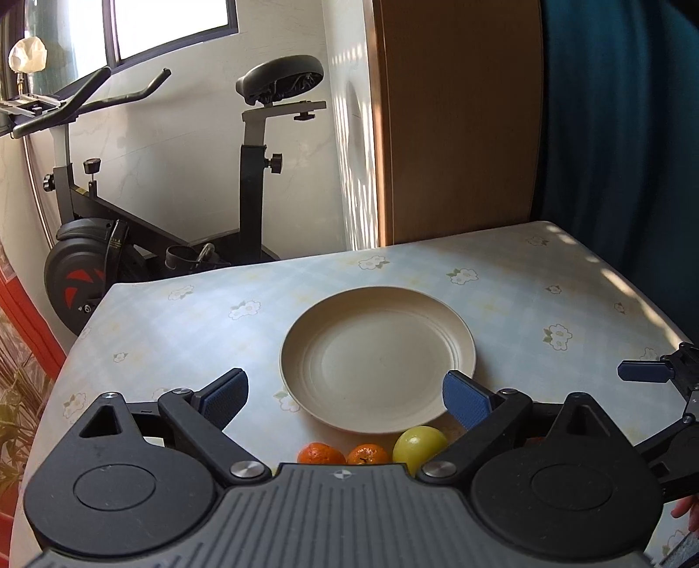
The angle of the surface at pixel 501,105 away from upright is 1°.
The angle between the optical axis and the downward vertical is 55°.
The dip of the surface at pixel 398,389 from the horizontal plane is 1°.
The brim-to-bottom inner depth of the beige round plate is 2 cm.
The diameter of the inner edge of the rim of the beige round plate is 18 cm.
